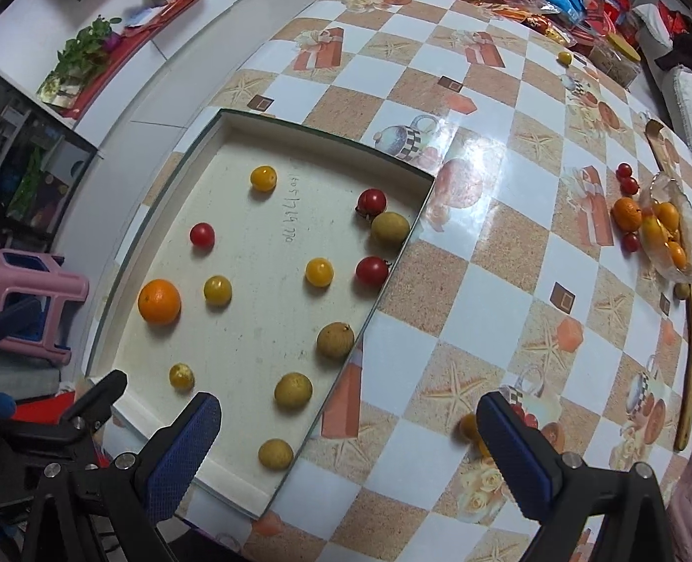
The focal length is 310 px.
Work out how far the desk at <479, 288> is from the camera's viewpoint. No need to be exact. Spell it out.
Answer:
Nine inches.
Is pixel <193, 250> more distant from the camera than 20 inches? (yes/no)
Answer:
No.
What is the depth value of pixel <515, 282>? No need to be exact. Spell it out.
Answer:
Nine inches.
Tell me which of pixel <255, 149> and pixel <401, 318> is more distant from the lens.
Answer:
Pixel <255, 149>.
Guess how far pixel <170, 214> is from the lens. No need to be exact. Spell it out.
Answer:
Ten inches.
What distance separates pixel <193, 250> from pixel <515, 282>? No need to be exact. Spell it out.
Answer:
Eleven inches.
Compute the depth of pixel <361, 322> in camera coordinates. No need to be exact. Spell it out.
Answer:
Nine inches.
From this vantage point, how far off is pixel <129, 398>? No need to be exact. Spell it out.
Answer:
Nine inches.
